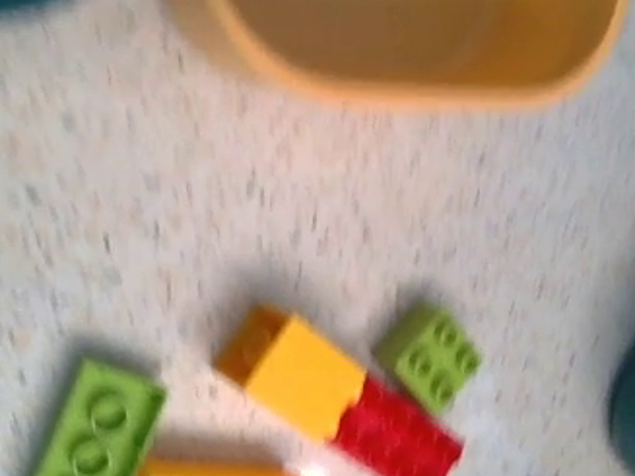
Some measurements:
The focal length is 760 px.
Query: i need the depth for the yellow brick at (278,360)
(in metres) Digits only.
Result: 0.257
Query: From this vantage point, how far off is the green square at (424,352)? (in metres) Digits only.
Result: 0.296
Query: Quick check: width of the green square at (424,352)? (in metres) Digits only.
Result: 0.035
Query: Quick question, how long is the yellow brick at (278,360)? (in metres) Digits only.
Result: 0.047
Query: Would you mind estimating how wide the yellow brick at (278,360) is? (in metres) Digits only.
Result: 0.030
